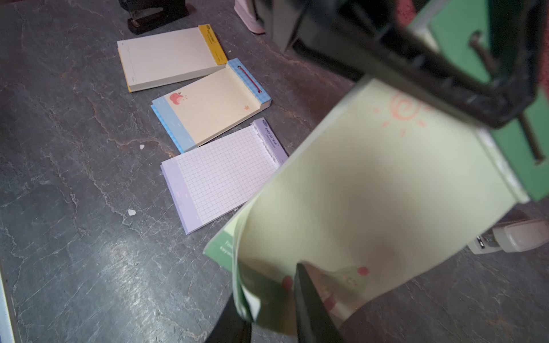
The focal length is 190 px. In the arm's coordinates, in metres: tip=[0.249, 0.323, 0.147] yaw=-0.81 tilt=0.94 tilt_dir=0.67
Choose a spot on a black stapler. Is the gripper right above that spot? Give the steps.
Black stapler: pixel (151, 13)
Where the gripper would land: (272, 277)
Offset right in the picture ≈ -0.196 m
Offset up in the picture ≈ 0.365 m
Picture right, in the arm's axes = (cos(yaw), sin(yaw)) = (cos(-0.81), sin(-0.81)) = (0.689, -0.724)
Picture up, in the arm's axes = (-sin(yaw), cos(yaw)) = (0.724, 0.689)
Move = offset right · picture right + offset up · picture up = -0.196 · (0.689, -0.724) + 0.365 · (0.724, 0.689) = (0.129, 0.393) m
Target = tip + move = (0.249, 0.323) + (0.129, 0.393) = (0.378, 0.716) m
Distance to move = √(0.129² + 0.393²) = 0.414 m
Lined up (within 0.02 m)? 0.414 ≥ 0.02, so no
